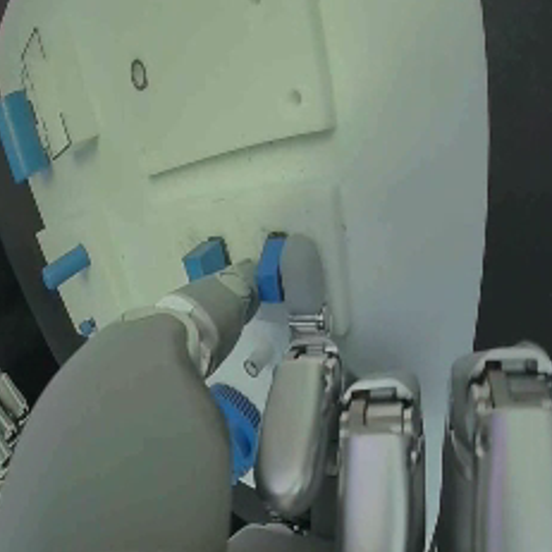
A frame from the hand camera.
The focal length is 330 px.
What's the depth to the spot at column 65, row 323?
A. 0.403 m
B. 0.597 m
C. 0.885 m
A.

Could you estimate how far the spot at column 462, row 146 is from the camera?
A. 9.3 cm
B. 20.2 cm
A.

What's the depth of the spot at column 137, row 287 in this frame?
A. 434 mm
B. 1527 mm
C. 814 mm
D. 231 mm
D.

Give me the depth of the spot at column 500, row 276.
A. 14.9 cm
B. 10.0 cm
B.

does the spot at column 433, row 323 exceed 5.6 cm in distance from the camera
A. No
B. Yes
B.

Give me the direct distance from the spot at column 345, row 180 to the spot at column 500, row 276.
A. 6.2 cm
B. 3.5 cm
A.

